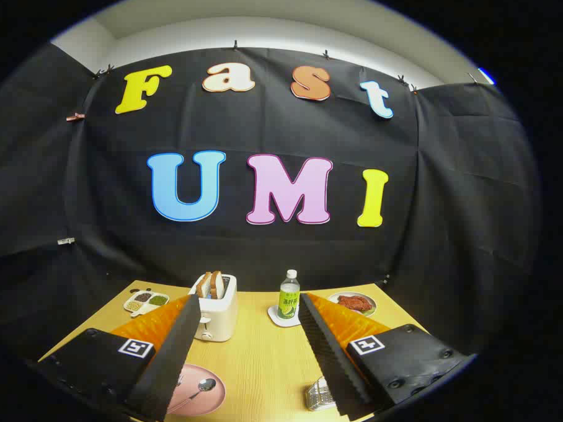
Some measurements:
I want to know how far the wooden table at [264, 365] is from the bottle at [288, 295]. Answer in mm. Leave out the unit.
265
How far does the camera sit from pixel [356, 276] in mm? Leave out the unit.
965
closest to cam between the white toaster at [216, 315] and the white coaster at [276, 317]?
white toaster
What's the z-distance of the wooden table at [264, 365] from the camera in mm? Leave out the unit.
374
How far away does the white divided dish at [144, 301] sit from the point where this was shot in mm? Leave out the unit.
578
